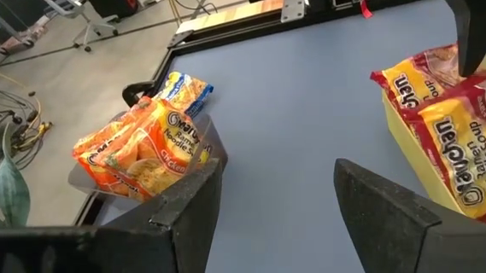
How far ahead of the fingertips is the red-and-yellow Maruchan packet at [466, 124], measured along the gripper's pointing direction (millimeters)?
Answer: 123 mm
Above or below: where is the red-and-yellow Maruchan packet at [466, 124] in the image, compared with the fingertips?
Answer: Above
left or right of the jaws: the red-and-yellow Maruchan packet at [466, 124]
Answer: Right
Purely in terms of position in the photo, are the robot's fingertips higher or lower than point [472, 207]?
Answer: Higher
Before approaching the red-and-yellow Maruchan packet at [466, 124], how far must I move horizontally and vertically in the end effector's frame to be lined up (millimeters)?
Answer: 171 mm right; 27 mm down
